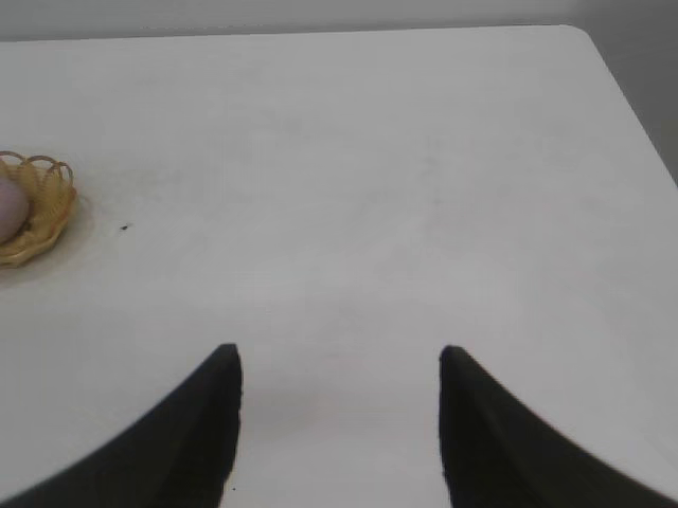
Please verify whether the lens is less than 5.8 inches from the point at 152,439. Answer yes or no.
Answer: yes
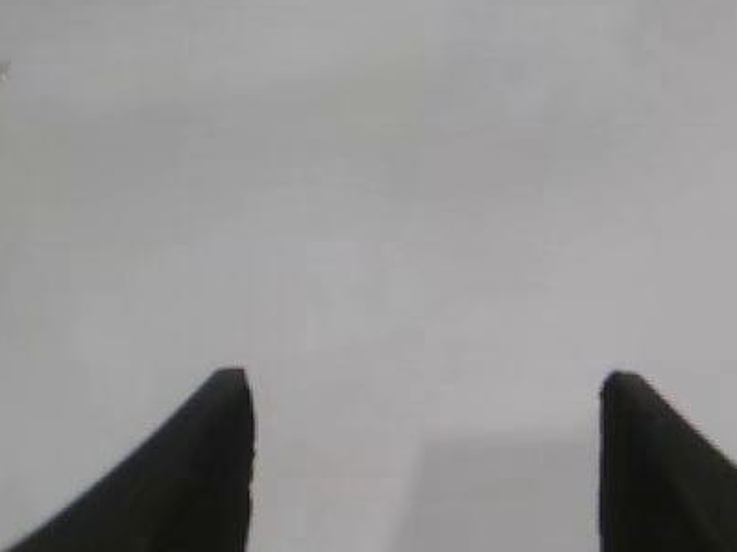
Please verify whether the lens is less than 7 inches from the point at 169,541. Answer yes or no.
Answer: yes
